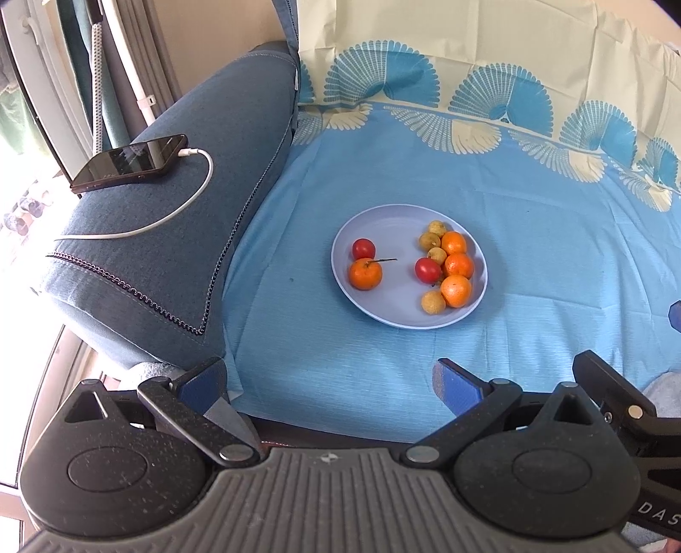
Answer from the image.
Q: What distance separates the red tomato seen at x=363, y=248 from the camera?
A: 37.9 cm
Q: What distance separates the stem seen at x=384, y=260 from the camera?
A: 36.0 cm
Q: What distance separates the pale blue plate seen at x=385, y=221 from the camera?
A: 42.3 cm
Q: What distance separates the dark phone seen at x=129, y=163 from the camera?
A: 28.7 cm
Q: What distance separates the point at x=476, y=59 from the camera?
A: 49.9 cm
